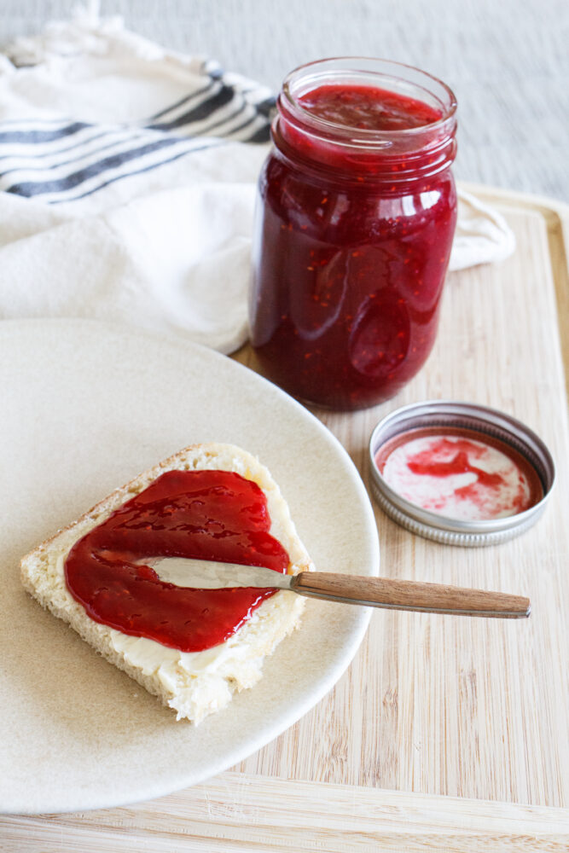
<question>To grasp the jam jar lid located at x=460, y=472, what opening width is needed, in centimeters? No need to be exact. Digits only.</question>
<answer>8</answer>
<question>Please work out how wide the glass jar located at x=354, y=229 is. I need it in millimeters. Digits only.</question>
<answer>78</answer>
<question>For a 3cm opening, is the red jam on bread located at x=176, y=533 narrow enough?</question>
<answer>no</answer>
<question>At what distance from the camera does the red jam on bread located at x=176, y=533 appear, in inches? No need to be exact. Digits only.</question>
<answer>19</answer>
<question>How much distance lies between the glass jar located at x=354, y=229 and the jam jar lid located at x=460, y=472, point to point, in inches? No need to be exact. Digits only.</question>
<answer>4</answer>
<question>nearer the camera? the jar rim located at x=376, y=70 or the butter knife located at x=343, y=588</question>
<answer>butter knife</answer>
